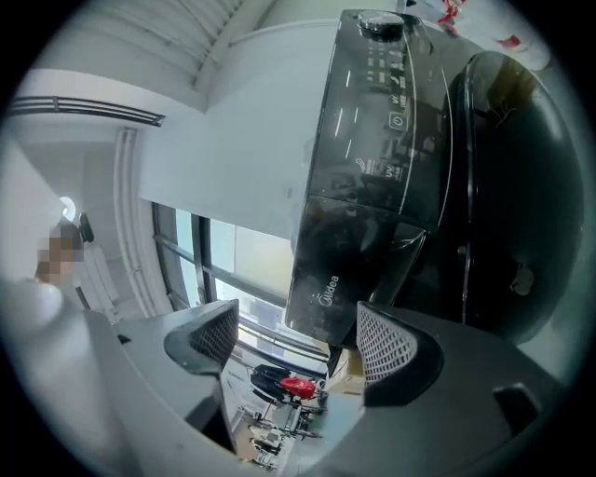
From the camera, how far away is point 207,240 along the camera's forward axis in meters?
1.908

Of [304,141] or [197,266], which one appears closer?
[304,141]

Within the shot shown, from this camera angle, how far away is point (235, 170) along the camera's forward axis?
1147mm

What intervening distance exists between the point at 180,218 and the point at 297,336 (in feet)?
8.856

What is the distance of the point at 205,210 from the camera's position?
1355mm

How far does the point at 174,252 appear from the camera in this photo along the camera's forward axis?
217.8 cm

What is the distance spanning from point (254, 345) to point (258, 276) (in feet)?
5.289

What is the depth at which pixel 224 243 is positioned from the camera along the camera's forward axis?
182.4 cm

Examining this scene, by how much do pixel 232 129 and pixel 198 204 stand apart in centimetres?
86.2

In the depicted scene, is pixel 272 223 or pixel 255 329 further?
pixel 255 329

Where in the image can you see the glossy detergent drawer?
(340, 265)

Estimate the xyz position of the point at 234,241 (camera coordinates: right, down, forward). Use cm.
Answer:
(-82.8, 7.8, 176.2)

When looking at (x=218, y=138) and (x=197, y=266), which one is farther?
(x=197, y=266)

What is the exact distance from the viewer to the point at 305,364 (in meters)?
1.956

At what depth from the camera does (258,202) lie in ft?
3.788

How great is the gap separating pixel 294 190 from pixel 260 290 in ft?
4.599

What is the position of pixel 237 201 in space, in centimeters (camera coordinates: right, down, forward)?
(-55.1, -31.3, 121.4)

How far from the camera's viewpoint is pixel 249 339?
7.201ft
